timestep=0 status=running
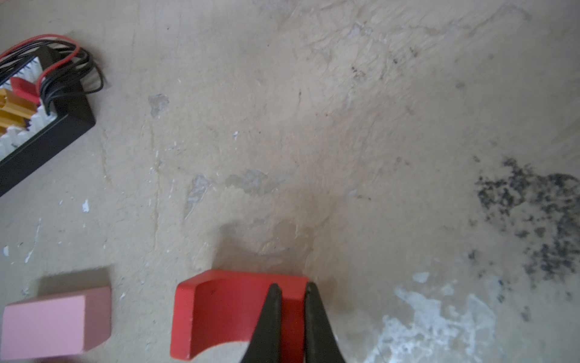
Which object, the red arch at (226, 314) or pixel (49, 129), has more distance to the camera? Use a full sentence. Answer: Of the red arch at (226, 314) and pixel (49, 129), the one farther from the camera is pixel (49, 129).
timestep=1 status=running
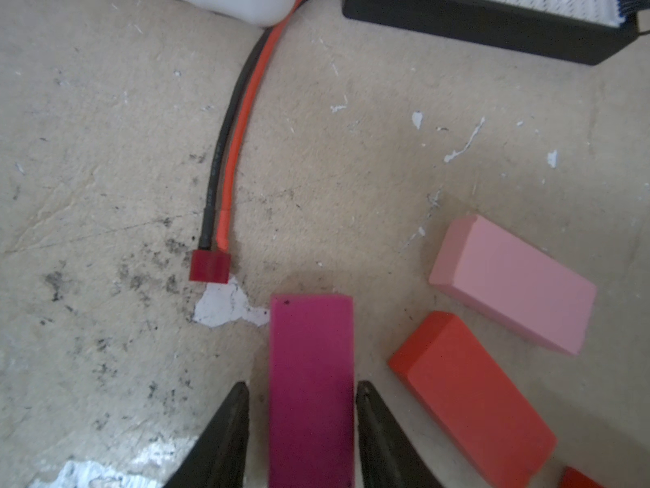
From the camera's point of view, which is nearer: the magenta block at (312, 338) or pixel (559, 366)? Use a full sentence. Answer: In the comparison between the magenta block at (312, 338) and pixel (559, 366), the closer to the camera is the magenta block at (312, 338).
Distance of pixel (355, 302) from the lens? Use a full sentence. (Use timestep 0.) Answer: Seen from the camera, pixel (355, 302) lies at a depth of 10.9 centimeters.
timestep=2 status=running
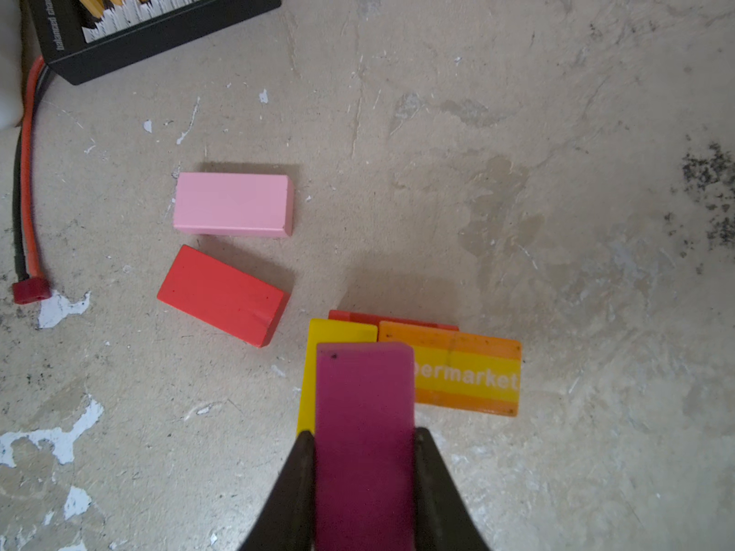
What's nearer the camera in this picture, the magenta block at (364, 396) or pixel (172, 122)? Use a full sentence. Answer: Between the magenta block at (364, 396) and pixel (172, 122), the lens is nearest to the magenta block at (364, 396).
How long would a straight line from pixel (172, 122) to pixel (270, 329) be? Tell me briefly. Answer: distance from pixel (172, 122) to pixel (270, 329) is roughly 13.4 centimeters
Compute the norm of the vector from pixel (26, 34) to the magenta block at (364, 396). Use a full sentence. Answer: Pixel (26, 34) and the magenta block at (364, 396) sit about 29.0 centimeters from each other.
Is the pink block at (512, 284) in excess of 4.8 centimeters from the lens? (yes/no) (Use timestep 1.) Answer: Yes
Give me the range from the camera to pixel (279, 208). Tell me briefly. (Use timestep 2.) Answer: In camera coordinates, pixel (279, 208) has a depth of 16.3 centimeters.
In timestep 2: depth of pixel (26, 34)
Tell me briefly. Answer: The z-distance from the camera to pixel (26, 34) is 18.5 centimeters.
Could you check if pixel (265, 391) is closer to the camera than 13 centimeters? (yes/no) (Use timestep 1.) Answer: Yes
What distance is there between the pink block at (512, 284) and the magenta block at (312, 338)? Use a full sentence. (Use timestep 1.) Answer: The segment joining the pink block at (512, 284) and the magenta block at (312, 338) has a length of 8.1 centimeters.
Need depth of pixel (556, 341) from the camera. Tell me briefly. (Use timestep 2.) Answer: The camera sees pixel (556, 341) at a depth of 17.2 centimeters.
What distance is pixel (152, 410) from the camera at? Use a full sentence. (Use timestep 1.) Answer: Seen from the camera, pixel (152, 410) lies at a depth of 9.2 centimeters.
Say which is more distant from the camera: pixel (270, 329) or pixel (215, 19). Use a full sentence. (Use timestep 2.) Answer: When pixel (270, 329) and pixel (215, 19) are compared by camera distance, the farther is pixel (215, 19).
